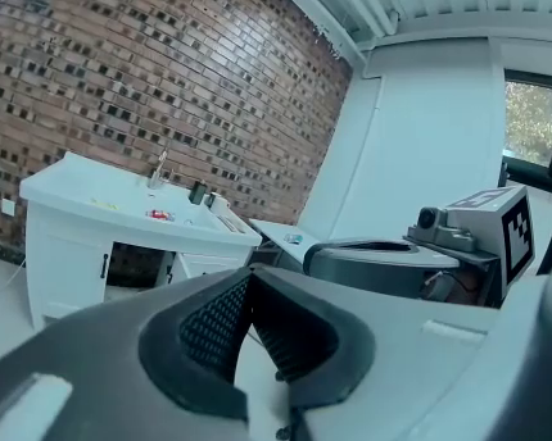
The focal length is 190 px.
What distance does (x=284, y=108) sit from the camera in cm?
132.0

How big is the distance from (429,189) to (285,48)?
147.9cm

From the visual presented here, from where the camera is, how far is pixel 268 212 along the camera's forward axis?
1673 mm

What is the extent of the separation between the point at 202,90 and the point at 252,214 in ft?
3.264

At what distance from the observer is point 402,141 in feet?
4.424

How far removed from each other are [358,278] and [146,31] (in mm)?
1297

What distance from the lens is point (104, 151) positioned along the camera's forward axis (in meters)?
0.736

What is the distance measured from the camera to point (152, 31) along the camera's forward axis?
0.578 meters

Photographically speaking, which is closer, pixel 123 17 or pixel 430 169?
pixel 123 17

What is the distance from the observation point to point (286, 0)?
2.960ft

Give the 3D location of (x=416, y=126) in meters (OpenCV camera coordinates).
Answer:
(1.143, -0.686, 1.267)

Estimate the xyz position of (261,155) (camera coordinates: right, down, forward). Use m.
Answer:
(-0.105, -0.479, 1.377)

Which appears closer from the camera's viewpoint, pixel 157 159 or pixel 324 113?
pixel 157 159

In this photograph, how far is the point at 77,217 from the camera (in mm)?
471

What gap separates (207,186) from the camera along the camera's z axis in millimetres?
1214

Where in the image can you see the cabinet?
(69, 253)

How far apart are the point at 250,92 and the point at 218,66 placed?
28.3cm
